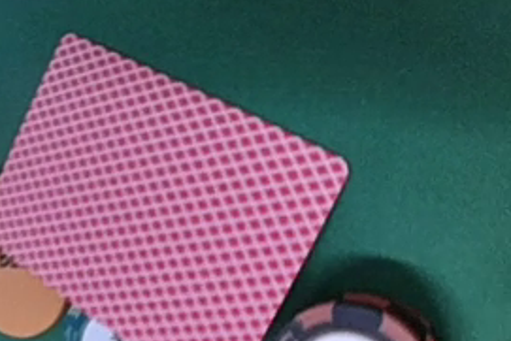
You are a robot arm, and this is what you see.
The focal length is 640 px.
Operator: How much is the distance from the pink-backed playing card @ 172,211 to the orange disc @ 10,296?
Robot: 6.7 cm.
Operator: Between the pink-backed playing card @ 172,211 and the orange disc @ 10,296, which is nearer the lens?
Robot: The pink-backed playing card.
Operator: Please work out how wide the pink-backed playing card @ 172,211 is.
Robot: 6.2 cm.
